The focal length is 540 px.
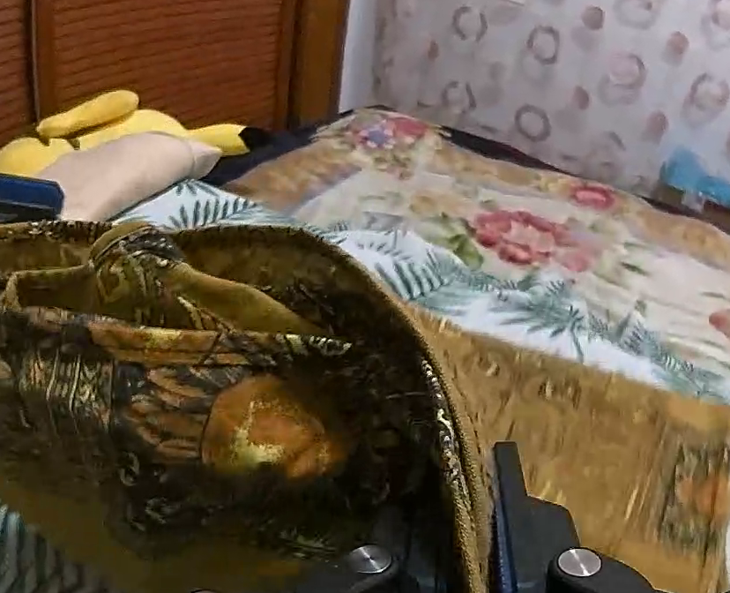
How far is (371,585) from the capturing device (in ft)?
0.239

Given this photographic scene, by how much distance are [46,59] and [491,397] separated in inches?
38.39

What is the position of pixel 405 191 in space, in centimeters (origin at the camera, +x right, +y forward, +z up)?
(8.6, 119.8, 23.2)

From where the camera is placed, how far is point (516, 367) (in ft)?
0.961

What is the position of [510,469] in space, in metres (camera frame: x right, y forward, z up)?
(0.027, 0.097, -0.033)

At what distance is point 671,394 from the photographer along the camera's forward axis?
25.4cm

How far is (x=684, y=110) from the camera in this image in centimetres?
159.9

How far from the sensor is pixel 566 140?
1900 millimetres

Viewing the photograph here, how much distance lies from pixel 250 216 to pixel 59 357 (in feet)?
1.154

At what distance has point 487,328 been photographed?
1.099ft

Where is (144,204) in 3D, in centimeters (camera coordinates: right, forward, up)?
(-20.9, 47.6, 8.5)

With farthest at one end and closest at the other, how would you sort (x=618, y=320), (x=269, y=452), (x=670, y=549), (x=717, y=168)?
(x=717, y=168) > (x=618, y=320) > (x=670, y=549) > (x=269, y=452)

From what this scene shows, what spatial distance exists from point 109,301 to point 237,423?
0.057 m

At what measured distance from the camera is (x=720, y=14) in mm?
1377

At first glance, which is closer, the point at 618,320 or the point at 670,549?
the point at 670,549

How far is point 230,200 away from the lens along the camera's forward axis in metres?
0.482

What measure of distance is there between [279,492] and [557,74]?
204.0cm

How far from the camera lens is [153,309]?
0.132 metres

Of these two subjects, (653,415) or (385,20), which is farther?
(385,20)

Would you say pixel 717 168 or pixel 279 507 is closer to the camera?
pixel 279 507

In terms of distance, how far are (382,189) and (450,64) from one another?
1.129m

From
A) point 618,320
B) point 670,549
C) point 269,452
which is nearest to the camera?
point 269,452

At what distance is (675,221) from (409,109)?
4.471 ft
